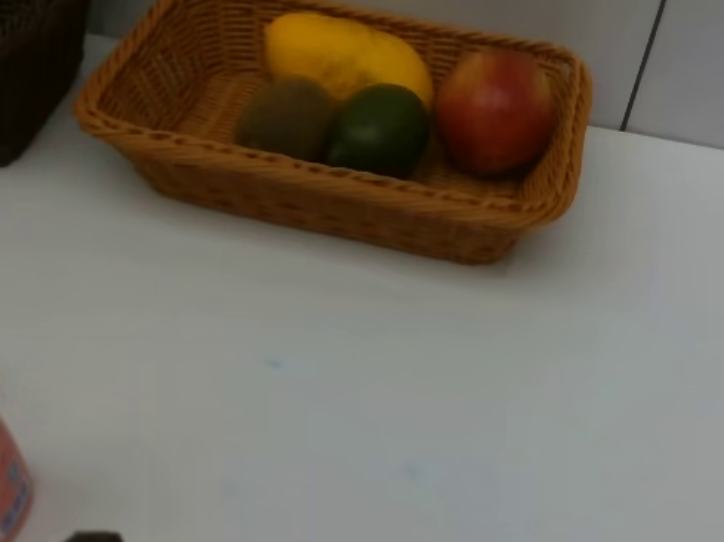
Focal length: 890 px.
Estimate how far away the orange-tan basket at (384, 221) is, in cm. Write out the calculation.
Physical size ≈ 30.3 cm
Opposite edges: (95, 69), (581, 168)
Size in pixels = √((581 - 95)² + (168 - 69)²) = 496 px
Depth = focal length · physical size / size in pixels = 890 · 30.3 / 496 = 54.4 cm
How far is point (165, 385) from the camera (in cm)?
47.5
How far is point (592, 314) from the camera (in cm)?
54.4
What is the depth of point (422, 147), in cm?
56.8
